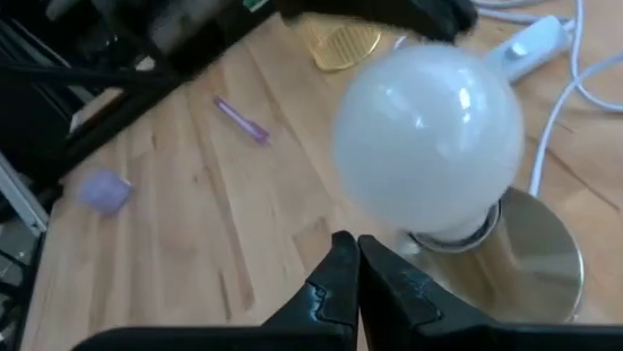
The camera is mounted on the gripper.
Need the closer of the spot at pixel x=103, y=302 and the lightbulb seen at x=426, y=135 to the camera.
The lightbulb seen at x=426, y=135
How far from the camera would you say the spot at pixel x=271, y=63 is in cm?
45.7cm
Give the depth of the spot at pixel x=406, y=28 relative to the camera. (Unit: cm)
13.8cm
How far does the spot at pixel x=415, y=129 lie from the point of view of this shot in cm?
10.0cm
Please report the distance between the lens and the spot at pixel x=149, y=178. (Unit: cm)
44.6cm
